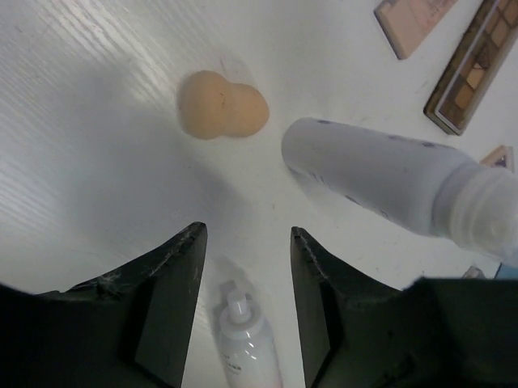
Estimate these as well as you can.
In the gripper's forward direction, the gap from the tips to the tan egg-shaped sponge at (x=218, y=107) measures 67 mm.
Compared with the jaws, the tan egg-shaped sponge at (x=218, y=107) is off to the left.
